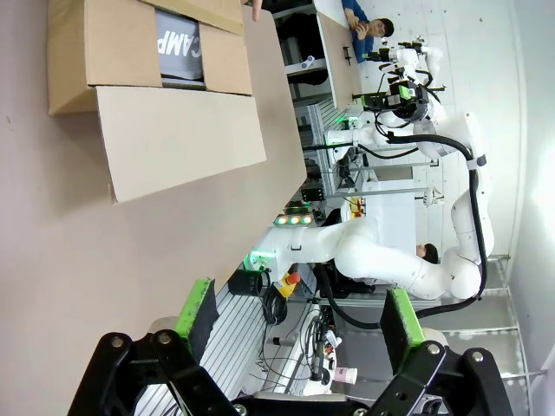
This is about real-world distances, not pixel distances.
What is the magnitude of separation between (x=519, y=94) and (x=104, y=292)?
3478mm

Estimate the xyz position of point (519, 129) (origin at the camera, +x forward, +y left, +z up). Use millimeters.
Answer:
(2426, -2387, 949)

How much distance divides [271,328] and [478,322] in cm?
302.6

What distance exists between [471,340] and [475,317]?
1.060 feet

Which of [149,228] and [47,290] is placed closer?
[47,290]

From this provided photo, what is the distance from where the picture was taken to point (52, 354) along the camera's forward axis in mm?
276

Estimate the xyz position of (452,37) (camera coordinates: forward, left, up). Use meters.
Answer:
(2.261, -1.573, 1.736)

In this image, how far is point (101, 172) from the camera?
1.281ft

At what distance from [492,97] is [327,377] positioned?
112.57 inches

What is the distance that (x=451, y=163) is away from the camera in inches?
114.77

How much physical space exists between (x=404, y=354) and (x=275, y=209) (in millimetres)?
790

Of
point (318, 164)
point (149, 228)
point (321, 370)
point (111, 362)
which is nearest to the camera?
point (111, 362)

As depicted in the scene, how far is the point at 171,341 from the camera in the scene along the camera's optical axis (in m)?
0.095

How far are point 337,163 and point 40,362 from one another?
1.952 metres

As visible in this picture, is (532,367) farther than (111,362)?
Yes

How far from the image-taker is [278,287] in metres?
1.131

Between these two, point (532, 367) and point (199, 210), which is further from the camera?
point (532, 367)

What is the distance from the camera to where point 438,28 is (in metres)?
2.261

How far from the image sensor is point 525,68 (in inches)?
83.42

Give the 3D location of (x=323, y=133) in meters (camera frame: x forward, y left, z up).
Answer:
(1.792, -0.238, 0.537)

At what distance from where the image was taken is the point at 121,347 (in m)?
0.088

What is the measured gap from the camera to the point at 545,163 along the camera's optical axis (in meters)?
2.123

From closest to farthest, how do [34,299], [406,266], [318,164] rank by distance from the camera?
[34,299] < [406,266] < [318,164]
